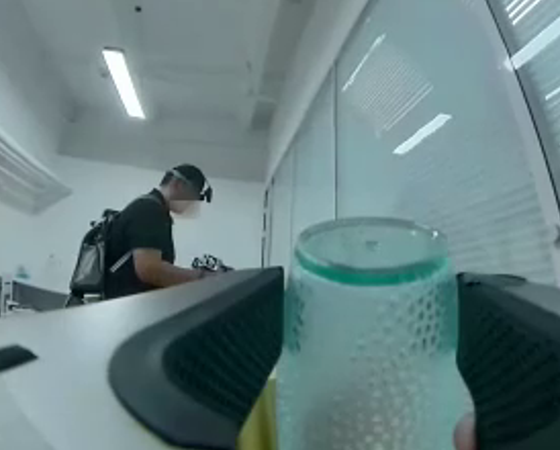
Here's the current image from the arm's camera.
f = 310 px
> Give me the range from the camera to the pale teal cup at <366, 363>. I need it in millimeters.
95 mm
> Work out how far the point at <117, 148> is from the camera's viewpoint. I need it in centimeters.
424.0 cm
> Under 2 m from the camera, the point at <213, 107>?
No
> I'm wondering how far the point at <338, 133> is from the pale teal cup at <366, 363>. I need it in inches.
60.3 in
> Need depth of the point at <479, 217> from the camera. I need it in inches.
23.1 in
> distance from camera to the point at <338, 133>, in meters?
1.519 m
